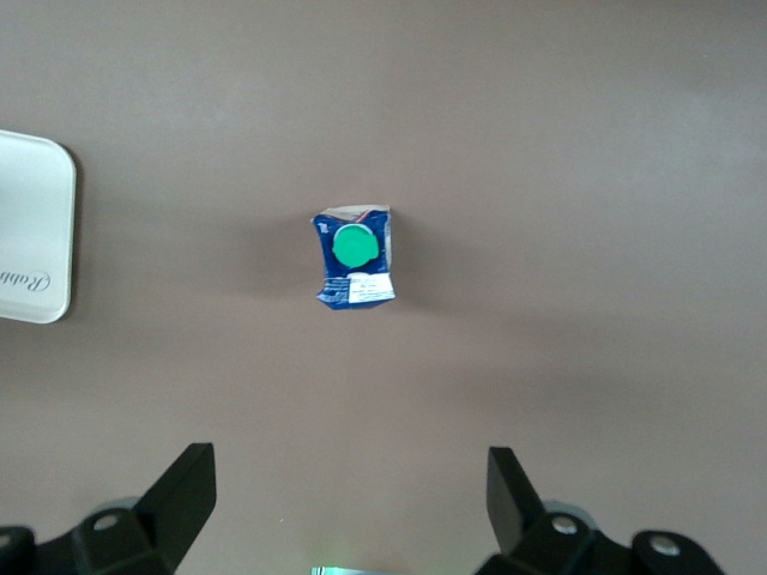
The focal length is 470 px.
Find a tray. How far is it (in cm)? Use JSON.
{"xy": [30, 246], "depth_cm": 55.1}
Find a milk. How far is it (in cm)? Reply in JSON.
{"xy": [354, 256], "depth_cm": 36.1}
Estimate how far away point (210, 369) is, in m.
0.590
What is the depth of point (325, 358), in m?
0.587
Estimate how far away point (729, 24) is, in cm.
51.0
